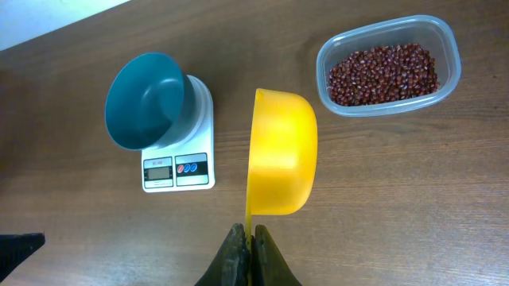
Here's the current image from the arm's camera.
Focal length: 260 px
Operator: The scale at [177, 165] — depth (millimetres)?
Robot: It's 470 mm away.
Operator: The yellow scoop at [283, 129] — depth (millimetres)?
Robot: It's 101 mm away.
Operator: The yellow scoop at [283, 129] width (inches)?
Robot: Probably around 1.1 in.
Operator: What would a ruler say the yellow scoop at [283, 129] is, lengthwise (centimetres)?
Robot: 5.2 cm end to end.
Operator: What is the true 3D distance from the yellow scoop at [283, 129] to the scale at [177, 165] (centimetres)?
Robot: That's roughly 40.0 cm.
